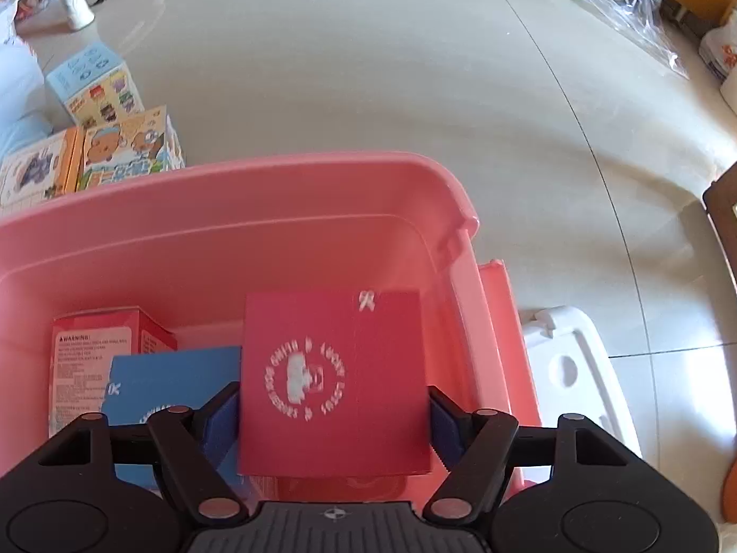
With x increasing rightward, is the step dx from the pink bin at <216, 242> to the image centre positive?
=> yes
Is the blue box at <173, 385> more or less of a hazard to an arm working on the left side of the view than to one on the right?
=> more
